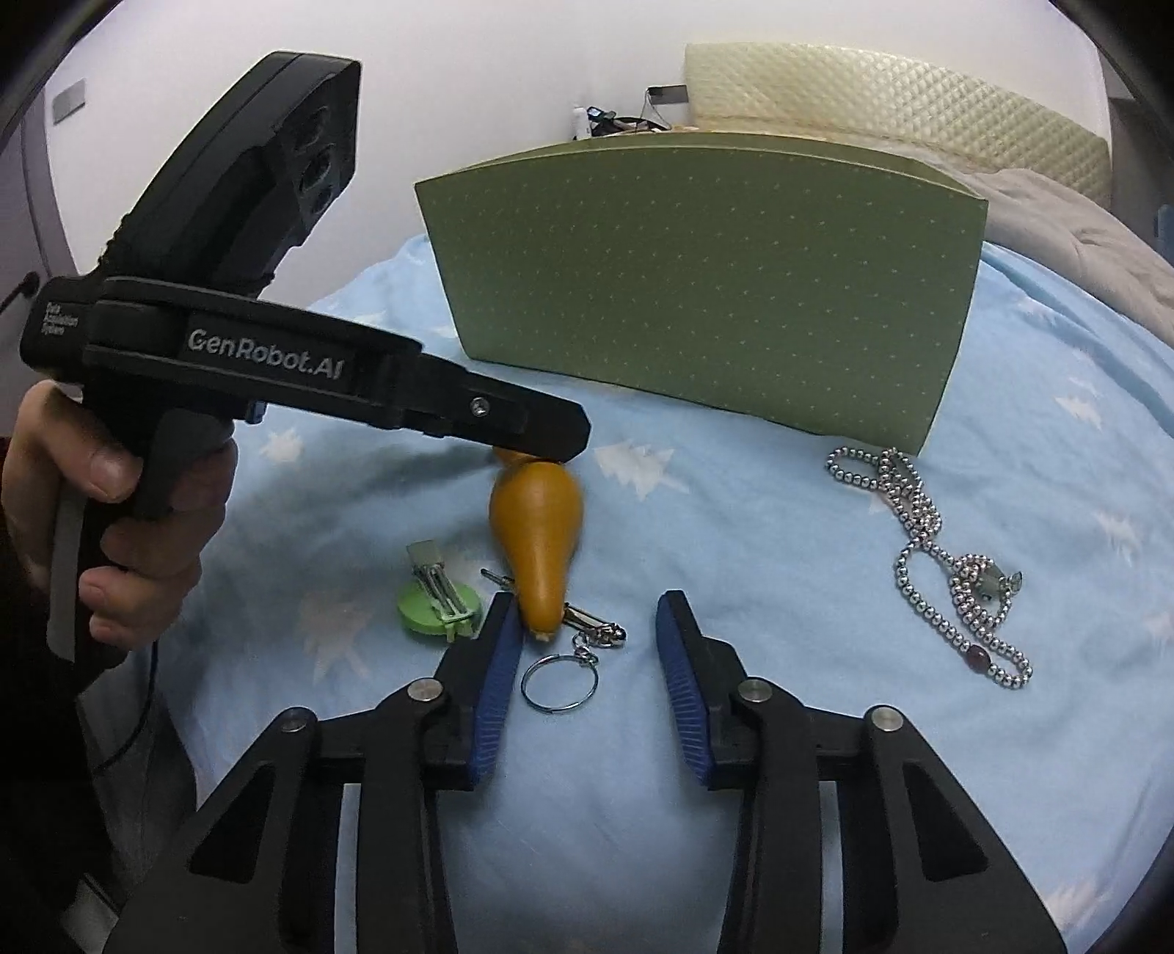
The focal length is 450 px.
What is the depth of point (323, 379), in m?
0.074
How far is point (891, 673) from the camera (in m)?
0.092
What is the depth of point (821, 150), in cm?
19.6
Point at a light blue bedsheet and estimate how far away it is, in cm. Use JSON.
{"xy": [593, 842], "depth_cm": 7.6}
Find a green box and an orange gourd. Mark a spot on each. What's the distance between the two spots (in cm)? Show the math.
Green box: pixel (784, 279), depth ≈ 13.1 cm
Orange gourd: pixel (536, 501), depth ≈ 12.7 cm
Gap in the image plane ≈ 11.1 cm
Depth gap = 13.1 − 12.7 = 0.4 cm
Straight-line distance = √(gap in the image plane² + depth gap²) = √(11.1² + 0.4²) = 11.1 cm
